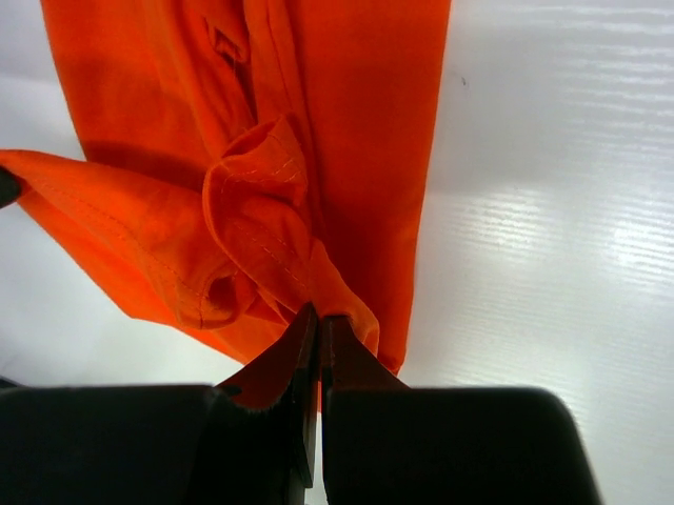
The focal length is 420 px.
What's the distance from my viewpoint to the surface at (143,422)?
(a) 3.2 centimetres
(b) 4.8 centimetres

a

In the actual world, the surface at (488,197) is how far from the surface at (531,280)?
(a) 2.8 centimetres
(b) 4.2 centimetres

b

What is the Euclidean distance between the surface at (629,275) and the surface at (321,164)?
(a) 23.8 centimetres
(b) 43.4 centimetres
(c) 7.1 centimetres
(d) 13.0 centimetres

d

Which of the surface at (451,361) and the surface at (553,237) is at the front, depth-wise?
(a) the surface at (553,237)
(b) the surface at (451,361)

a

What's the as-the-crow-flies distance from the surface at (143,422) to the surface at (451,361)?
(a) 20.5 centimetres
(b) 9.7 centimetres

a

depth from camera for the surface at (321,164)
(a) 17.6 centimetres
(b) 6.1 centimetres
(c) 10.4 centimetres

a

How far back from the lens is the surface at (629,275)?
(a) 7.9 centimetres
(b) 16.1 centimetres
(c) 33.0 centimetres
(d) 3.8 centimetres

b

